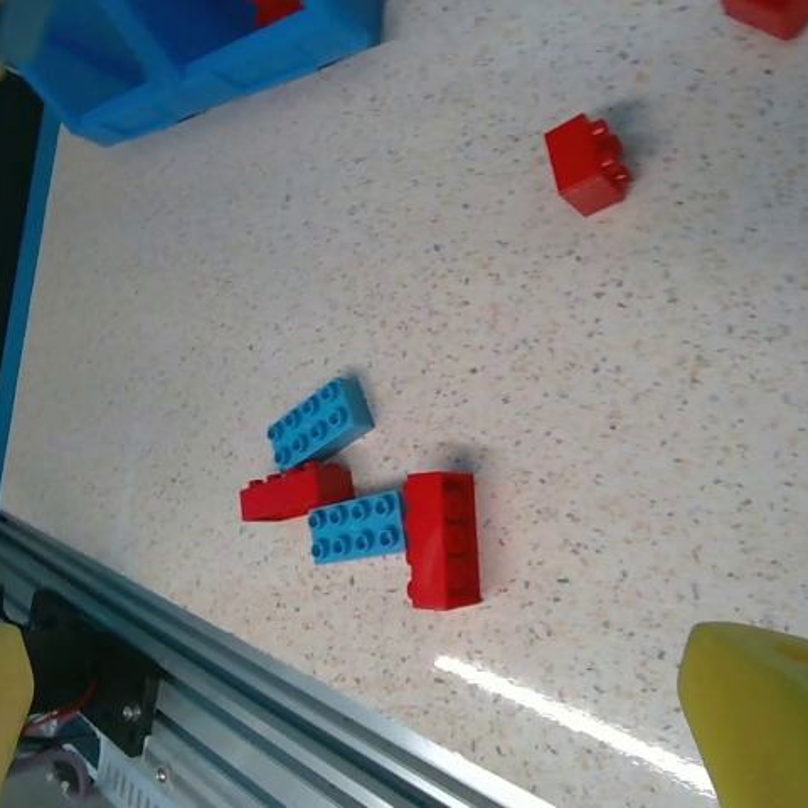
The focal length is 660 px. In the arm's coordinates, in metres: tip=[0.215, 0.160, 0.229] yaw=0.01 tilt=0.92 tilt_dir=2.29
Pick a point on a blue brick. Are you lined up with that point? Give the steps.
Blue brick: at (357, 529)
Going straight down, the gripper lands at: (717, 576)
Offset right in the picture ≈ -0.166 m
Offset up in the picture ≈ 0.022 m
Picture right, in the arm's axes = (cos(yaw), sin(yaw)) = (cos(0.01), sin(0.01)) = (1.000, 0.010)
Picture up, in the arm's axes = (-sin(yaw), cos(yaw)) = (-0.010, 1.000)
Move = offset right × picture right + offset up × picture up = -0.166 × (1.000, 0.010) + 0.022 × (-0.010, 1.000) = (-0.166, 0.020) m
Target = tip + move = (0.215, 0.160) + (-0.166, 0.020) = (0.049, 0.180) m
Distance to move = √((-0.166)² + 0.020²) = 0.167 m
Lined up (within 0.02 m)? 0.167 ≥ 0.02, so no
